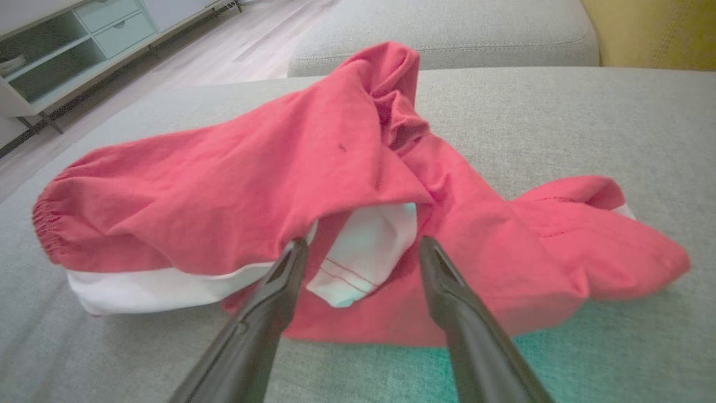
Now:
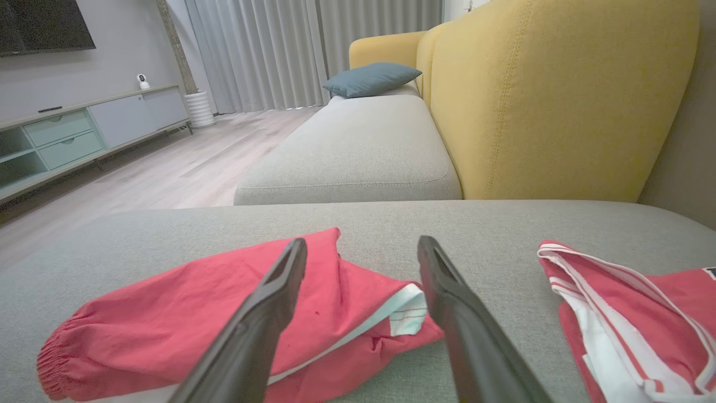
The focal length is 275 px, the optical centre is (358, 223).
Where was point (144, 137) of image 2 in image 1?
[192, 18]
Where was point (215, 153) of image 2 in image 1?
[266, 32]
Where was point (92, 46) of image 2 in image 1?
out of view
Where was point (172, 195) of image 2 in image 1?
[226, 82]
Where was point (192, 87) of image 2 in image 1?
out of view
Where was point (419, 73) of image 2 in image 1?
out of view
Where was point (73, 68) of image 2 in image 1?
out of view
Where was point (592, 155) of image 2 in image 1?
out of view
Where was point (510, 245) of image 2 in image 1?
out of view
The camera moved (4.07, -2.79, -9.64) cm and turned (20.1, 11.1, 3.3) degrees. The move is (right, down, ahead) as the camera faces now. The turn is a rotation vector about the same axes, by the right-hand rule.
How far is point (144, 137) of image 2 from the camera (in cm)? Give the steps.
Same point in image 1: (192, 18)
Lens distortion: too large to triangulate
Depth by eye ≈ 235.1 cm
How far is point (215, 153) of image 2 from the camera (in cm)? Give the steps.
Same point in image 1: (266, 32)
Lens distortion: small
With the camera's turn undone = (266, 32) rotated by (-20.1, -11.1, -3.3) degrees = (214, 148)
Disparity in y = 148 − 153 = -5 px, too small to triangulate
Depth by eye ≈ 220.1 cm
